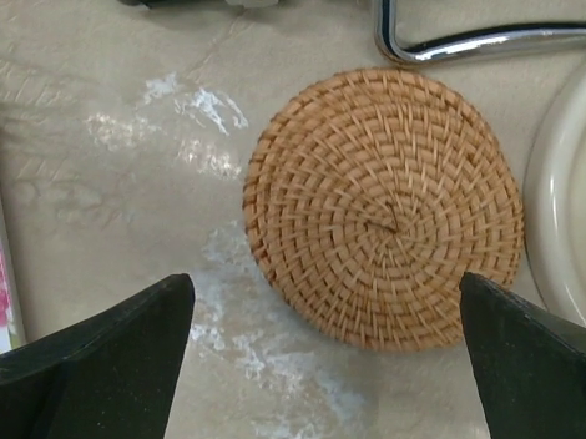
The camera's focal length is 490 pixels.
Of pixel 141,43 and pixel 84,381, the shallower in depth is pixel 84,381.
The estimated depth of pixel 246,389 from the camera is 21cm.
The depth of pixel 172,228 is 21cm.
